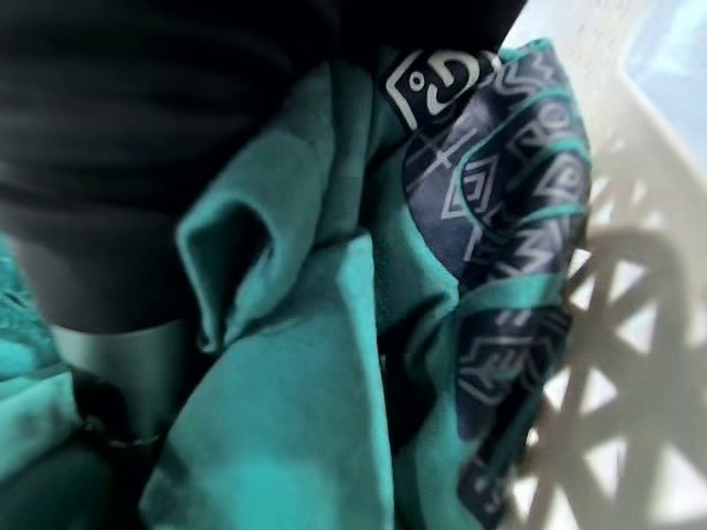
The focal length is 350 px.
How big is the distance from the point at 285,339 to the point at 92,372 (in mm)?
36

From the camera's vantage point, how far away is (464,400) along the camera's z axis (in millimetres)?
66

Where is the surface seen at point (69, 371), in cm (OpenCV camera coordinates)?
(-4.8, 1.6, 6.3)

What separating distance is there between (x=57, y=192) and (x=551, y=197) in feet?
0.28

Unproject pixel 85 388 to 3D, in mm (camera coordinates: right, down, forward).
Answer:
(-46, 20, 64)

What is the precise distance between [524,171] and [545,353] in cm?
3.7

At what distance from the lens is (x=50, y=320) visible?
0.207 ft

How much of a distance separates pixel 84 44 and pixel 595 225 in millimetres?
133

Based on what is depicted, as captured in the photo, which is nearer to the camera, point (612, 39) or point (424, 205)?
point (424, 205)

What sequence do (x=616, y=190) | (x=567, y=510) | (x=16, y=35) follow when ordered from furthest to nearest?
(x=616, y=190) → (x=567, y=510) → (x=16, y=35)

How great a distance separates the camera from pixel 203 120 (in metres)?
0.05

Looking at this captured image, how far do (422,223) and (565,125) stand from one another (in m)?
0.03

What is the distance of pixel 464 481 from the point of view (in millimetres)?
65

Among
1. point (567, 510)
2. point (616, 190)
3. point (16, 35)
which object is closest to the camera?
point (16, 35)

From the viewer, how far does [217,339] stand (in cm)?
6.1

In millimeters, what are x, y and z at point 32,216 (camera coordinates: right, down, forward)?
(-45, -9, 52)

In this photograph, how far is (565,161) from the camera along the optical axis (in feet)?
0.23

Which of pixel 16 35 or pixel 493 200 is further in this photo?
pixel 493 200

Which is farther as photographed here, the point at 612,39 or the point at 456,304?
the point at 612,39

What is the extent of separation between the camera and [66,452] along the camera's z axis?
0.06 m

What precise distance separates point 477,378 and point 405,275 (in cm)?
2.5

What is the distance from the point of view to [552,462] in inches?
2.67

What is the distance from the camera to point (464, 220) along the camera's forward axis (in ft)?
0.24
